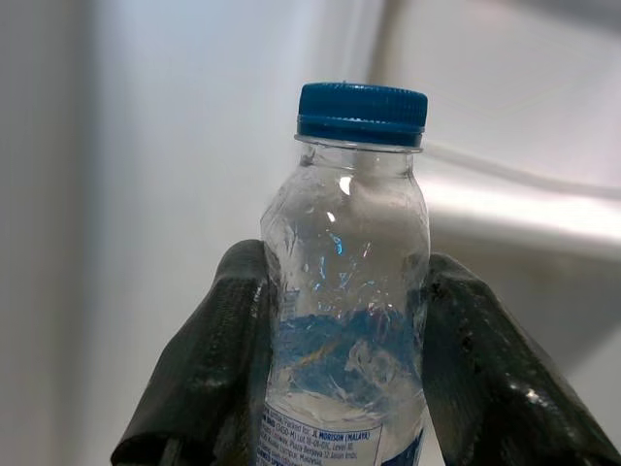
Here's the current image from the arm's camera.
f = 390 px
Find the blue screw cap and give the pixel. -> 362,114
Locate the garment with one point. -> Not visible.
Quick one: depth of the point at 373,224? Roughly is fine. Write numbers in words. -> Nine centimetres.
